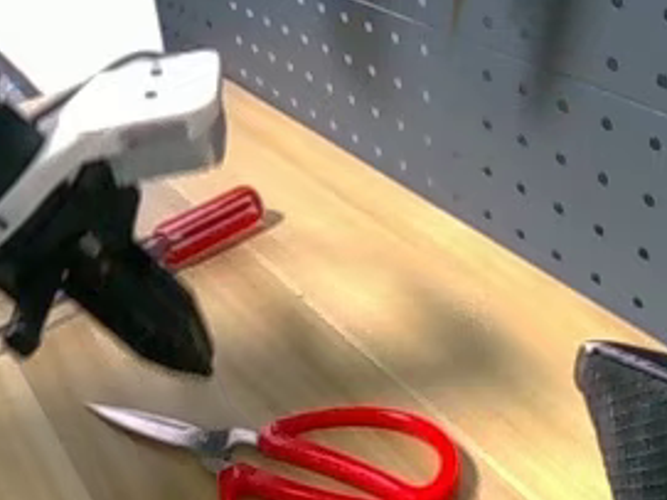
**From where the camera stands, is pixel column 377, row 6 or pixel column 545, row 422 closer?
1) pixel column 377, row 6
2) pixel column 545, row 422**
2

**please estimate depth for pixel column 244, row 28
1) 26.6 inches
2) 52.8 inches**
1

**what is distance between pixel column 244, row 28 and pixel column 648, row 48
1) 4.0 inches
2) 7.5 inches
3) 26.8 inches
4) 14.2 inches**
4

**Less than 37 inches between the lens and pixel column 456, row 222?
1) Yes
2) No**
1

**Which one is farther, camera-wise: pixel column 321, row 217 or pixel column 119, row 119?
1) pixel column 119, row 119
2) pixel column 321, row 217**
2

